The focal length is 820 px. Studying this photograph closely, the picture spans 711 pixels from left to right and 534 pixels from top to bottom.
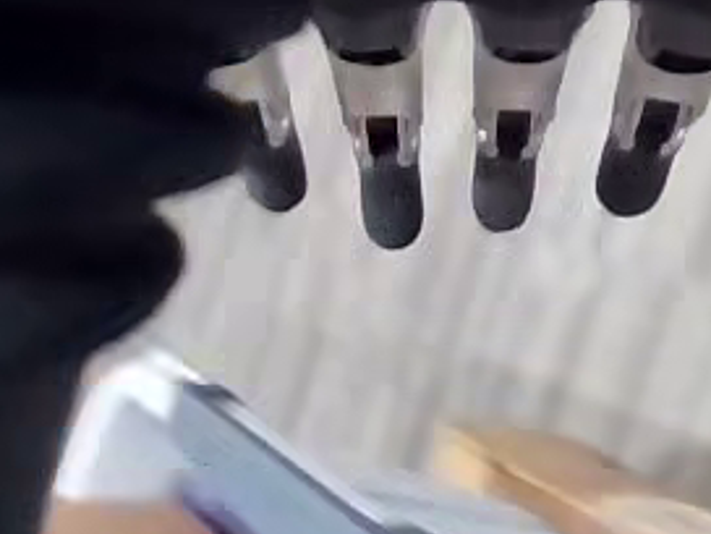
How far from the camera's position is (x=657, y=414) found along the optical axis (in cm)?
73.1

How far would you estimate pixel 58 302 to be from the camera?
6.8 centimetres

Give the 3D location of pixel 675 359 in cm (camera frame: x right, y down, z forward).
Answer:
(28.7, 8.4, 72.7)

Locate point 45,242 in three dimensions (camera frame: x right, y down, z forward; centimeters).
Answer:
(-2.4, -0.2, 6.5)

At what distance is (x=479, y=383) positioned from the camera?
878 millimetres

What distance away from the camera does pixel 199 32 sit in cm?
6.7

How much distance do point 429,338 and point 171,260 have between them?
874mm

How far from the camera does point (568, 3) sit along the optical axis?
0.10m

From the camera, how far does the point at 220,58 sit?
0.239ft

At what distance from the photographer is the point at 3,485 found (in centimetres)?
7.2

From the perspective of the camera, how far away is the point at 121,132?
0.214 feet

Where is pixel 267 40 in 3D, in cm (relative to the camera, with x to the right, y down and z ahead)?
(-0.8, -2.1, 7.9)

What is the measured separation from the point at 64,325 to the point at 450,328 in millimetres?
864

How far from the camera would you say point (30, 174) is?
2.42 inches
